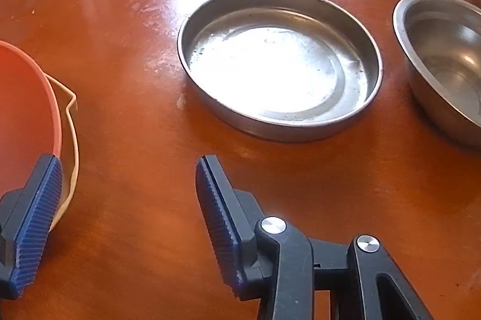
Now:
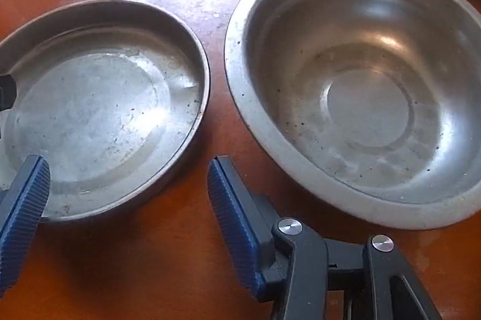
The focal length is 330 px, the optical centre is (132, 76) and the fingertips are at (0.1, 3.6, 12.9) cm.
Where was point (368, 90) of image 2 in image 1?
[453, 86]
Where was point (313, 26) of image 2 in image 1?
[421, 40]
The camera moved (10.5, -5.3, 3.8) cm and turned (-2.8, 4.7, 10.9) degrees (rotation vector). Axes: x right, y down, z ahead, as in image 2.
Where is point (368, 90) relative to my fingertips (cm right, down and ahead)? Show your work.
In image 1: (453, 86)
Lens distortion: too large to triangulate
Estimated depth ≈ 13.8 cm
Right of the camera ≈ 12.1 cm
Down from the camera ≈ 0.7 cm
Offset = (right, down, depth) - fingertips = (12.1, 0.7, 13.8) - (0.1, 3.6, 12.9) = (12.0, -2.9, 0.9) cm
Between the fingers? no
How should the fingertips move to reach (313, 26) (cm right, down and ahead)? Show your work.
In image 1: (421, 40)
Lens distortion: too large to triangulate
Estimated depth ≈ 15.4 cm
Right of the camera ≈ 9.5 cm
Down from the camera ≈ -2.7 cm
Offset = (right, down, depth) - fingertips = (9.5, -2.7, 15.4) - (0.1, 3.6, 12.9) = (9.4, -6.3, 2.5) cm
Between the fingers? no
